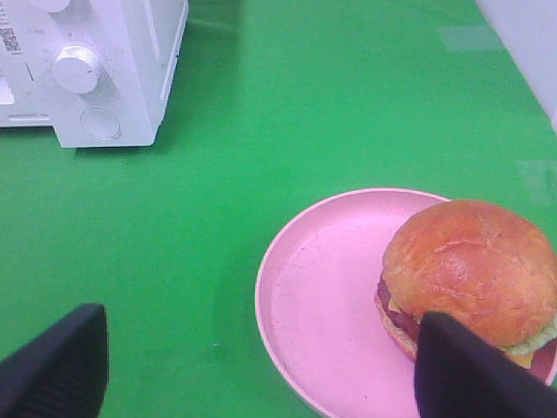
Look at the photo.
Taking depth into account, what's the distance between the pink plate at (326, 310) and the burger at (472, 272)?
5.2 inches

Which is farther from the spot the photo was taken from, the spot at (223, 397) or the spot at (264, 140)?
the spot at (264, 140)

Work out whether the burger at (472, 272) or the spot at (270, 264) is the more distant one.
the spot at (270, 264)

Which one's further back, the pink plate at (326, 310) or the spot at (180, 150)?
the spot at (180, 150)

Out of the spot at (503, 17) and the spot at (192, 273), which is closer in?
the spot at (192, 273)

